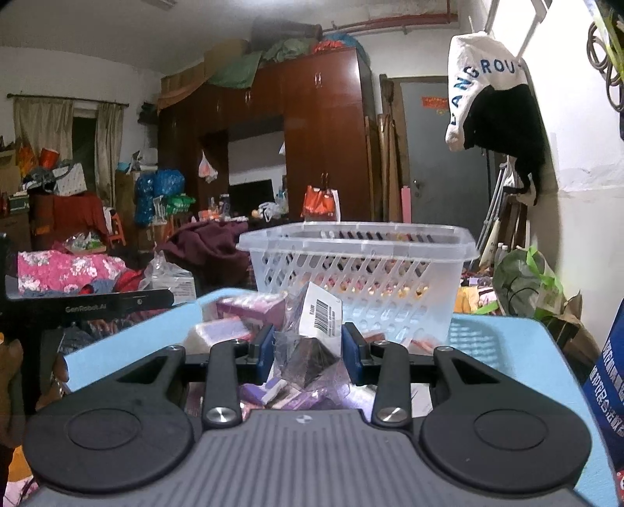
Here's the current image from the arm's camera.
I want to know how far the surface at (295, 9) is from the camera.
approx. 2.28m
Estimate the true distance between the surface at (368, 32) and the surface at (295, 9).
approx. 0.84m
Now find how far the surface at (92, 225) is from the surface at (421, 158).
approx. 3.39m
In this image, which is closer: the surface at (421, 158) or the surface at (144, 160)?
the surface at (421, 158)
please estimate depth for the surface at (368, 32)
approx. 2.44m
How far would I have to move to get from the surface at (144, 160) to the surface at (245, 92) in a straight line?
approx. 1.67m
If I'm looking through this camera, how far away is the surface at (261, 108)?
approx. 2.56m
